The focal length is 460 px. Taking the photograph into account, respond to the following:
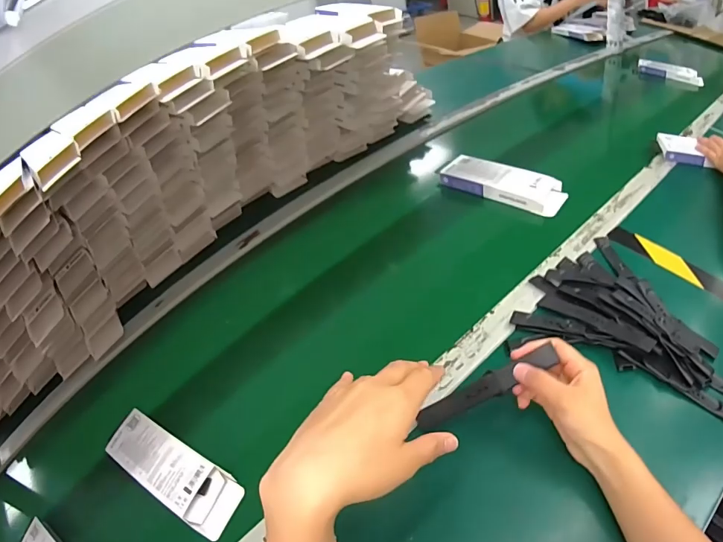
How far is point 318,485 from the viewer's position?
0.717 ft

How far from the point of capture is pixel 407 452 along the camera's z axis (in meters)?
0.251

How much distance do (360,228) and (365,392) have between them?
1.781ft

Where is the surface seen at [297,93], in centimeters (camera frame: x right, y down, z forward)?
(-12.5, -32.3, 78.4)

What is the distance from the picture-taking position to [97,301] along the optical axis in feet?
2.161

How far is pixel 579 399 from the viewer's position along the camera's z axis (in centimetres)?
33.8

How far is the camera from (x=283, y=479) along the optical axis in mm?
225

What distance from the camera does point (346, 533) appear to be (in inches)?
14.91

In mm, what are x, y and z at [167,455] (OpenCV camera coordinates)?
(-229, 196, 458)

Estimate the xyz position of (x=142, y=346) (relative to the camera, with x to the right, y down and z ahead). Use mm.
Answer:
(-342, 102, 646)

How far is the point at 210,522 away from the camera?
0.414 m

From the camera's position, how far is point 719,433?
1.136ft

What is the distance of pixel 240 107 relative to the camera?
716mm
